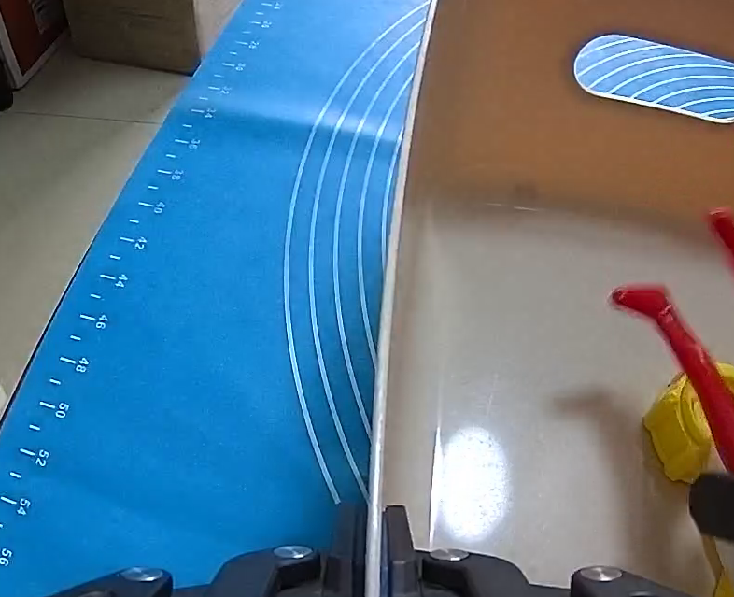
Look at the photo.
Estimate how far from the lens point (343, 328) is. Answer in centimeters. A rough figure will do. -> 27 cm.
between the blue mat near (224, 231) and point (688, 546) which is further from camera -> The blue mat near (224, 231).
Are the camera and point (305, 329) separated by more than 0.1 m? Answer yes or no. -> Yes.
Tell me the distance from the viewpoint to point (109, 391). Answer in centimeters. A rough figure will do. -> 25 cm.
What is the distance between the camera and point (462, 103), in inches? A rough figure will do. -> 10 in.
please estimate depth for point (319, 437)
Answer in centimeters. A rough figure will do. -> 24 cm.
